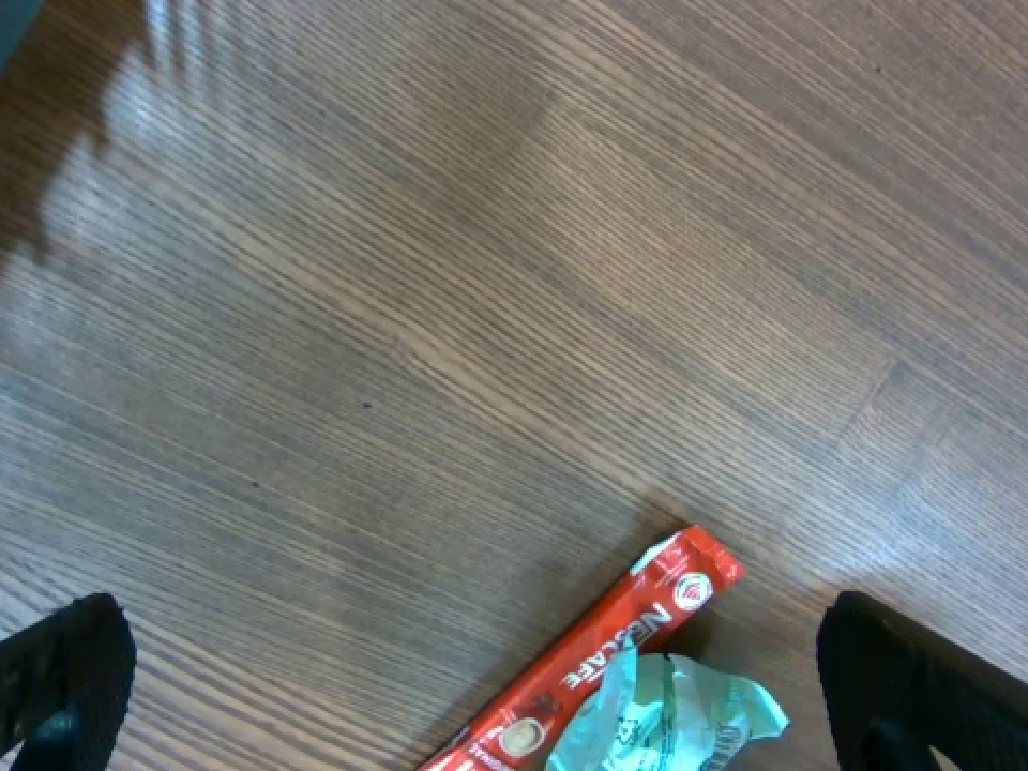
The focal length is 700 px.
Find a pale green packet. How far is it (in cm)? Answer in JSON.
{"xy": [671, 716], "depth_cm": 22.5}
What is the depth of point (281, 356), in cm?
22.8
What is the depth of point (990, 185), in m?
0.255
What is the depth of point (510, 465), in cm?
24.6
